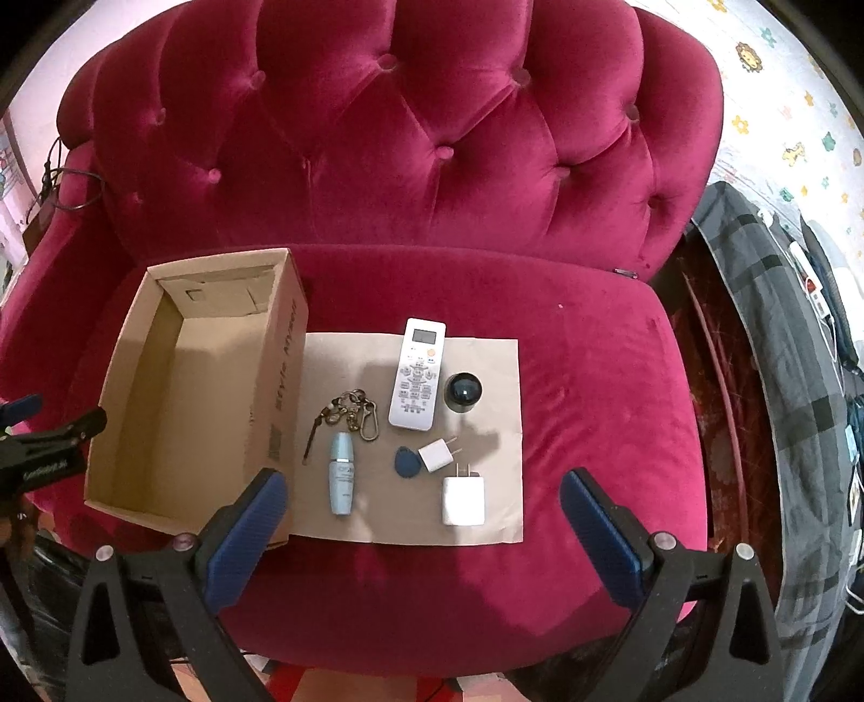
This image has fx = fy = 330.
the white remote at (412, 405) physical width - 4.7 centimeters
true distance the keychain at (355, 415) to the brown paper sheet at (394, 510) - 11.1 centimeters
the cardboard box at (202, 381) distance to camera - 36.1 centimeters
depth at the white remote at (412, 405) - 35.2 centimeters
